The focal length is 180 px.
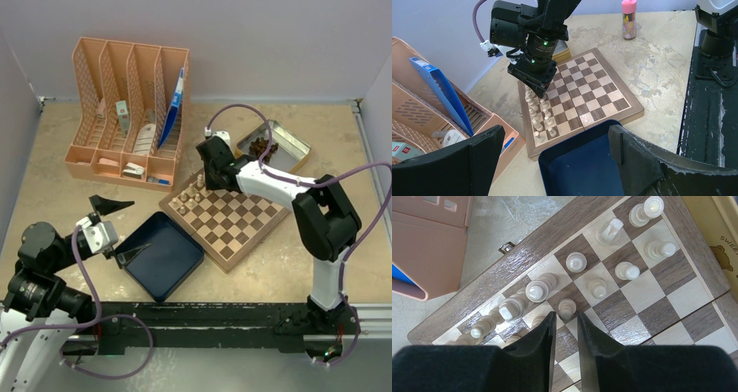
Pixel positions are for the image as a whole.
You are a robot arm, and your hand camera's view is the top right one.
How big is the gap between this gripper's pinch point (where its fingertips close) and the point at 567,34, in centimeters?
22.6

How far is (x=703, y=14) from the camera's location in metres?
0.383

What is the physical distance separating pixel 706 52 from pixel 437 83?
653 millimetres

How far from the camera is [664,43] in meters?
0.542

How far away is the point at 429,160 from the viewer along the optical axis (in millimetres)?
73

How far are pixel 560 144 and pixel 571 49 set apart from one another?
1.333 ft

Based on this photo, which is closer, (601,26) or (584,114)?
(584,114)

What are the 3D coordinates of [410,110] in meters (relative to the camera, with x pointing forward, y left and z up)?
(0.501, 0.454, -0.030)

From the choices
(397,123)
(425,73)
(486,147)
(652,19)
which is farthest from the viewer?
(652,19)

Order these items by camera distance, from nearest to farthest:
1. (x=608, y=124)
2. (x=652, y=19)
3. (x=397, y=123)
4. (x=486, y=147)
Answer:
(x=486, y=147), (x=608, y=124), (x=397, y=123), (x=652, y=19)

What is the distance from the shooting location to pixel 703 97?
392 millimetres

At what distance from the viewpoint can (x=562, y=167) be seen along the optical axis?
0.383m

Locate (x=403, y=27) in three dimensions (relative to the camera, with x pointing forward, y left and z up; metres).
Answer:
(0.507, 0.478, 0.210)

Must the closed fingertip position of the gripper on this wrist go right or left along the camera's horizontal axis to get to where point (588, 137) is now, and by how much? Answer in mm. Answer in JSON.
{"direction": "right", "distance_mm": 53}

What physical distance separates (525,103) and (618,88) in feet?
0.864

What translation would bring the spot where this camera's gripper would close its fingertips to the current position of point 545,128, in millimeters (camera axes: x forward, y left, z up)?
(288, 48, -47)

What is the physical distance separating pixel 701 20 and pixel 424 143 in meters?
0.756

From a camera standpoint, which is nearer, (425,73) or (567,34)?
(567,34)

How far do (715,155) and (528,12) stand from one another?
412 mm

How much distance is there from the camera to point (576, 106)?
17.74 inches

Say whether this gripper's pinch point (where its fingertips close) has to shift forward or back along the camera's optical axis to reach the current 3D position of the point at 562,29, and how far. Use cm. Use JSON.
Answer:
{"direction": "forward", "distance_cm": 15.2}

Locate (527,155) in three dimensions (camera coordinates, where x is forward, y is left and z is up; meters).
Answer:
(0.402, 0.091, -0.128)

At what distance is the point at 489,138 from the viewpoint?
118mm

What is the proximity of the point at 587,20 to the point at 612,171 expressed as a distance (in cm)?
64.2

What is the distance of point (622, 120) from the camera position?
0.398 metres

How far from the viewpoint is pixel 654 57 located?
0.515 meters

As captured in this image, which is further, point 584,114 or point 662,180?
point 584,114
